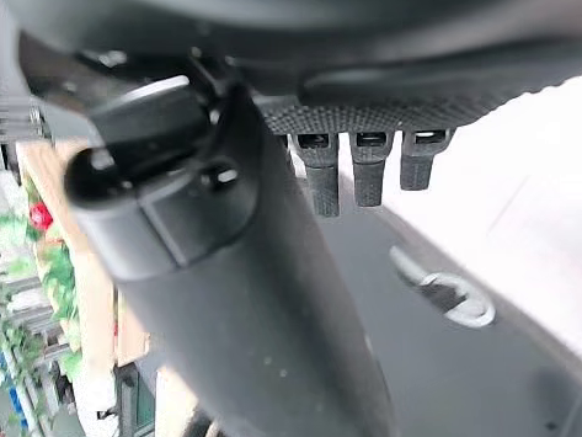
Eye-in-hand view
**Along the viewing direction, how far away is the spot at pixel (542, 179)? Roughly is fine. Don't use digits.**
Five hundred sixty-two millimetres.

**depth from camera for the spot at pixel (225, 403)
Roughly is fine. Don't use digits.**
Seventy millimetres.

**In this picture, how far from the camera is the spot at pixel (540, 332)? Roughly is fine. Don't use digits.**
Five hundred seventy-eight millimetres.

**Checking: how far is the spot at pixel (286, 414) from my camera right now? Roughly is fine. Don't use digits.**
Seventy-two millimetres.

